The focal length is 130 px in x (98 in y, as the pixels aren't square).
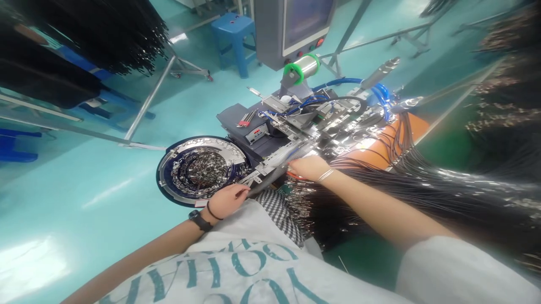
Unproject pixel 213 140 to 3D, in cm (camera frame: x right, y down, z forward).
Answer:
(-17.4, -4.6, 44.7)

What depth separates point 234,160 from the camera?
0.418 meters

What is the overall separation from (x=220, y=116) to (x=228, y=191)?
423mm

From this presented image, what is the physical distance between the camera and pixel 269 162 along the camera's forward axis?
45.3 cm

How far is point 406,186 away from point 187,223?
0.587m

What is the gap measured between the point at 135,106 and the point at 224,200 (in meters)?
1.785

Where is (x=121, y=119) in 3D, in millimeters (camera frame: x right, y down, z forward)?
(-1442, -423, 1333)

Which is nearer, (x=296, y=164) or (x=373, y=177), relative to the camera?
(x=296, y=164)

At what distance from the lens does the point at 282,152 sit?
464 mm

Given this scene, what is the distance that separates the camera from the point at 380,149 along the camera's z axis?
18.65 inches

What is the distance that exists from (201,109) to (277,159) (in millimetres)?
1390

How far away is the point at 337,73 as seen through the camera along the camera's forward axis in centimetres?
132.9

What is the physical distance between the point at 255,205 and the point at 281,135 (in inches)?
14.92

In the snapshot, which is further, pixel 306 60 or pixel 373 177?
pixel 373 177

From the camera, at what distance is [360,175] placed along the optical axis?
425 millimetres

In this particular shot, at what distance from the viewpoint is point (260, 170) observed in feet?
1.453

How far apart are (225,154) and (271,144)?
24.8 centimetres

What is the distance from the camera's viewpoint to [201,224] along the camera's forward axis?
0.278m

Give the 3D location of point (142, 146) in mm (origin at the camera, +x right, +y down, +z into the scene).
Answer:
(-1026, -49, 1110)

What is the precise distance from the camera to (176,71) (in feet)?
4.677
